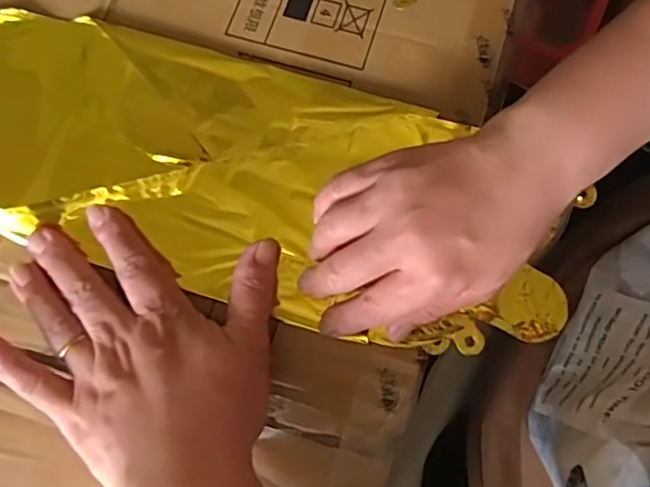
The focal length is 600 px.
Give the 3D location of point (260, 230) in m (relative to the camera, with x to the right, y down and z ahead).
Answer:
(-0.034, -0.010, 0.350)

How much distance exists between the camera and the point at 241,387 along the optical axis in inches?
11.78

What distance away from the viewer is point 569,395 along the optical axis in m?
0.346

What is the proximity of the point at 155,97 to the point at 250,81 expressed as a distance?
0.055 metres

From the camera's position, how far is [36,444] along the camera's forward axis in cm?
34.5

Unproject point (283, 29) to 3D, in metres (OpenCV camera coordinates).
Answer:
(-0.025, -0.135, 0.370)

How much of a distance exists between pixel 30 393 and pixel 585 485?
26.6cm

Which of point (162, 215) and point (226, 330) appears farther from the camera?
point (162, 215)

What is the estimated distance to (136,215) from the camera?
14.10 inches

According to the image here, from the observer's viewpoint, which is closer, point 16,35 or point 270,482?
point 270,482

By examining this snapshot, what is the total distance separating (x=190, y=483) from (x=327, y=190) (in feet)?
0.449

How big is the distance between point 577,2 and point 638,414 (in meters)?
0.663

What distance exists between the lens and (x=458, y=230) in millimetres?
267

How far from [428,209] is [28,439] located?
9.16 inches

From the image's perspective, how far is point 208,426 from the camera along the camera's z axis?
0.937 ft

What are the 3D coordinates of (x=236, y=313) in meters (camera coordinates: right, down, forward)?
(-0.042, 0.033, 0.321)

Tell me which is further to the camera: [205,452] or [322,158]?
[322,158]

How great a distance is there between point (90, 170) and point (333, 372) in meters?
0.181

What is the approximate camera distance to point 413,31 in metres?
0.359

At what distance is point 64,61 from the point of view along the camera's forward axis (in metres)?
0.379

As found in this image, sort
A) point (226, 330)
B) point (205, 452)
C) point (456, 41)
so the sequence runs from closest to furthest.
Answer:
point (205, 452), point (226, 330), point (456, 41)

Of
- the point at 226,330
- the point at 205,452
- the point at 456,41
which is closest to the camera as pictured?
the point at 205,452

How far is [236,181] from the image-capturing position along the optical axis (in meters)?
0.353
